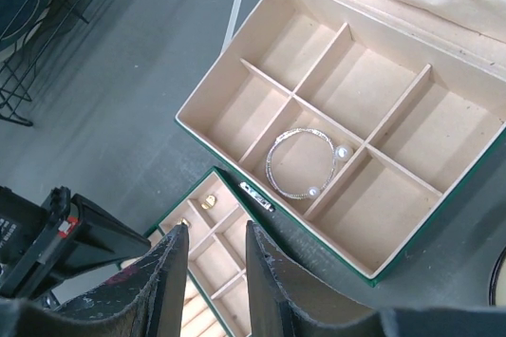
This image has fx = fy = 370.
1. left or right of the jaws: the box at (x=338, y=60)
right
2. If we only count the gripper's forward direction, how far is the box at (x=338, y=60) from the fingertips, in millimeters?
236 millimeters
